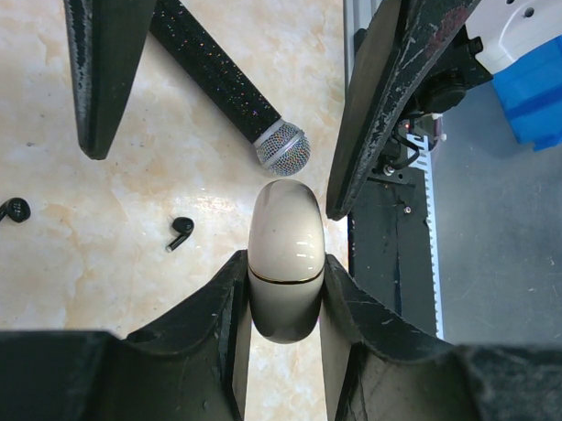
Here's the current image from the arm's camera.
The depth of the point at 160,70 is 37 centimetres.
The range from the camera to the point at 436,171 is 52 centimetres.
The point at 137,321 appears at a camera distance of 32 centimetres.
The point at 231,156 lies at roughly 39 centimetres from the camera.
The range from the camera to the point at 172,186 is 35 centimetres.
From where the picture was taken, the point at 124,95 is about 12 centimetres away.
The depth at the point at 174,233 is 34 centimetres.
